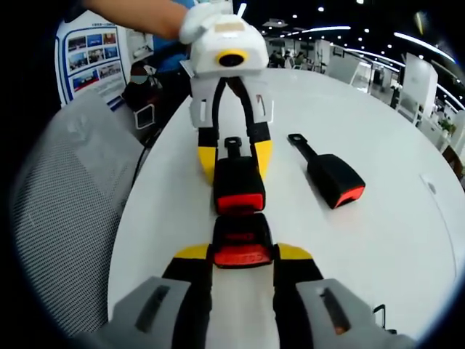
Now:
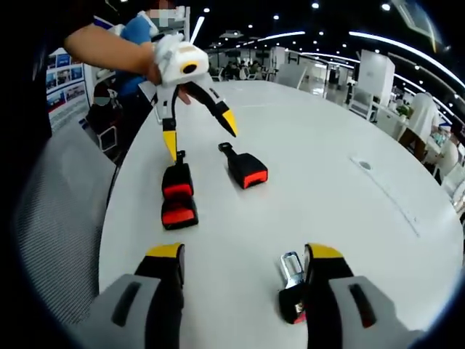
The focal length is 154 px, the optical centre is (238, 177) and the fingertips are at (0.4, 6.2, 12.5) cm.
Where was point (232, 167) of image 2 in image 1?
[315, 173]
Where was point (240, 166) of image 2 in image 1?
[330, 175]
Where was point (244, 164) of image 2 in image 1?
[334, 172]
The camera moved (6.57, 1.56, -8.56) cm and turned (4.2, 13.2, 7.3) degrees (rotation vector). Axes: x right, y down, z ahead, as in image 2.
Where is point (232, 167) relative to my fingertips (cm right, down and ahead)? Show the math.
Same point in image 1: (315, 173)
Lens distortion: too large to triangulate
Estimated depth: about 27.4 cm
Right of the camera = (x - centre x) * depth / focal length = (232 - 238) * 27.4 / 154 = -1.1 cm
Down from the camera = (y - centre y) * depth / focal length = (167 - 177) * 27.4 / 154 = -1.8 cm
Offset = (right, down, depth) - fingertips = (-1.1, -1.8, 27.4) - (0.4, 6.2, 12.5) = (-1.5, -8.0, 14.9) cm
Would closing now pinch that exact spot? no
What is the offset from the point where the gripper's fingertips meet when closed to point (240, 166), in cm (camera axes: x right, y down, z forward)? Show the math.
Same point in image 1: (330, 175)
Lens distortion: too large to triangulate
Estimated depth: about 25.6 cm
Right of the camera = (x - centre x) * depth / focal length = (240 - 238) * 25.6 / 154 = 0.3 cm
Down from the camera = (y - centre y) * depth / focal length = (166 - 177) * 25.6 / 154 = -1.8 cm
Offset = (right, down, depth) - fingertips = (0.3, -1.8, 25.6) - (0.4, 6.2, 12.5) = (-0.1, -8.0, 13.1) cm
Would closing now pinch that exact spot? no
